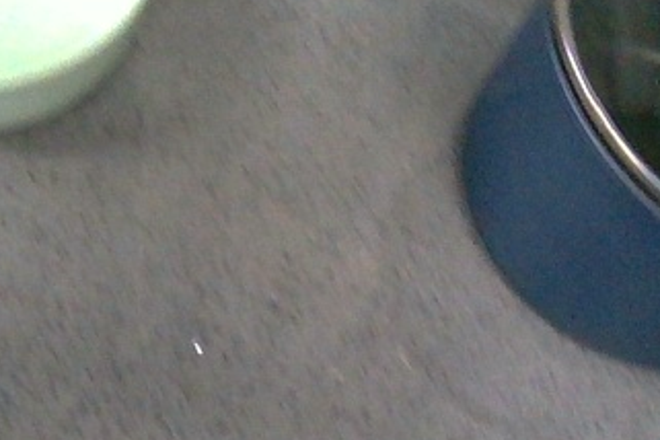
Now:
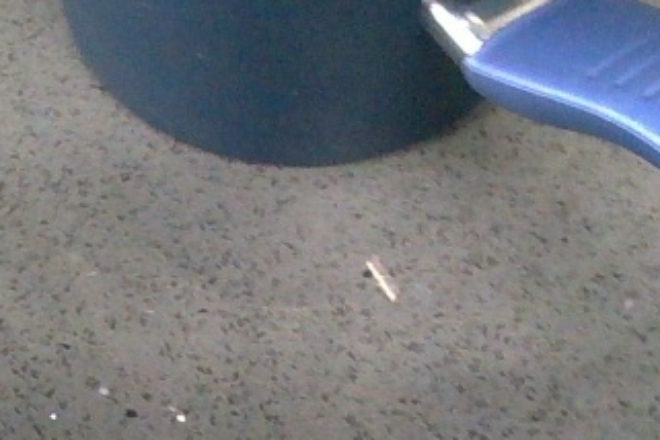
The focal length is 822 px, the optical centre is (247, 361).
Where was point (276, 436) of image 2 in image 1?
out of view
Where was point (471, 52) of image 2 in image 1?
out of view
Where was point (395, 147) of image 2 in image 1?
out of view
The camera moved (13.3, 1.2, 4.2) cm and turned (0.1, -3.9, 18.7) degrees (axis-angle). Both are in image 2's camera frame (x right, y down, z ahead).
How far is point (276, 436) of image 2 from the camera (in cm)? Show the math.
Match in image 1: out of view, so can't triangulate
Estimated depth ≈ 22.3 cm
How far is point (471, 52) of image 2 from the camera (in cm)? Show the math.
Match in image 1: out of view, so can't triangulate
Estimated depth ≈ 18.1 cm
